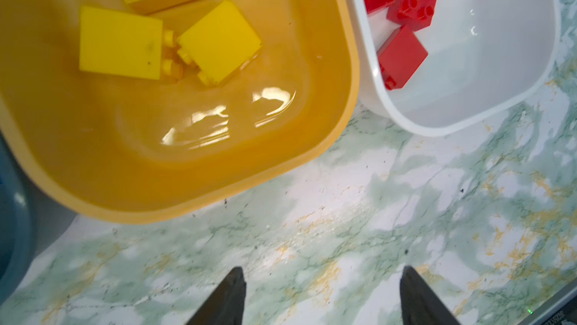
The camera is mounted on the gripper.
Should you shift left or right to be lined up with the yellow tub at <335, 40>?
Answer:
Right.
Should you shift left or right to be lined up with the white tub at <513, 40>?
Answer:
Right.
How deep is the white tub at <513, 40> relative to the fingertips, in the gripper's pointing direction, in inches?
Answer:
About 6.5 in.
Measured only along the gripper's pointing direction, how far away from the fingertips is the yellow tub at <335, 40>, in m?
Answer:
About 0.099 m.
